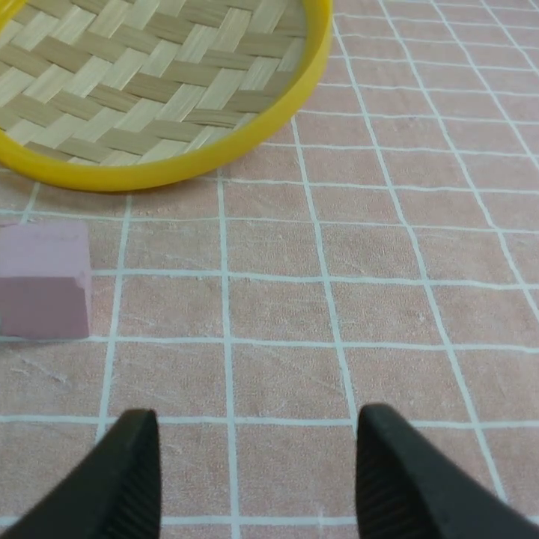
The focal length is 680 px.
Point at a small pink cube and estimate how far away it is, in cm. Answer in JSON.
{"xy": [43, 264], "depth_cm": 26.4}
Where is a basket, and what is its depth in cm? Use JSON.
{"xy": [120, 92], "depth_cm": 40.6}
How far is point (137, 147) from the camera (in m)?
0.37
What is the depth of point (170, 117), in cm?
38.2
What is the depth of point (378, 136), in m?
0.42
